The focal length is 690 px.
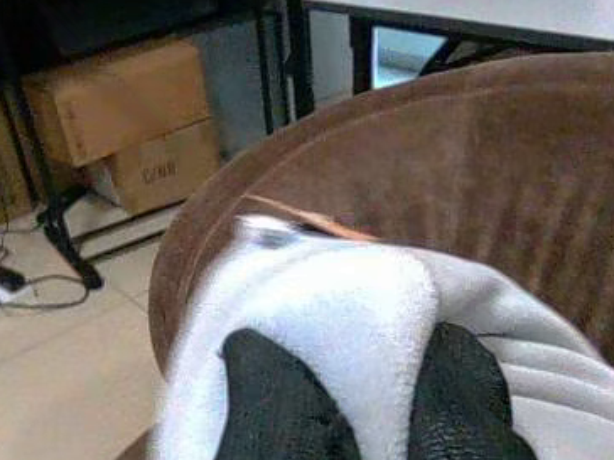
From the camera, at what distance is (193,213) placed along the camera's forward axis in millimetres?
699

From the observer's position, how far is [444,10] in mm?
891

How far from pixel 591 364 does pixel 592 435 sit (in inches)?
0.83

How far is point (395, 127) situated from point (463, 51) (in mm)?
470

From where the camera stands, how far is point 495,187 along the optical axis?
2.092 ft

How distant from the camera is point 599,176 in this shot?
23.15 inches

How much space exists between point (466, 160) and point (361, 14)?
1.299 feet

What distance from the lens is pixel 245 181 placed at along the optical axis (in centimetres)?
68.9

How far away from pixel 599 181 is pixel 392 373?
57.3 cm

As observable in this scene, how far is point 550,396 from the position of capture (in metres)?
0.112

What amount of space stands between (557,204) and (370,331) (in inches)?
22.59

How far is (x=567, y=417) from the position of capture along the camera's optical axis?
4.23 inches

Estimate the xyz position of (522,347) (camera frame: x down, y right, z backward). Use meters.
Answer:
(0.021, 0.038, -0.122)

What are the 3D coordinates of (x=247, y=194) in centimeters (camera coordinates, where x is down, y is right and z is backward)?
(-3.3, -5.8, -67.8)

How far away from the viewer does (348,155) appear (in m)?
0.680

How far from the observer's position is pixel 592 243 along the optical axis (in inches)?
22.95

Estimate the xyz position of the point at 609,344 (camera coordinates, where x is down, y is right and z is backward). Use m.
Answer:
(0.096, 0.252, -0.569)
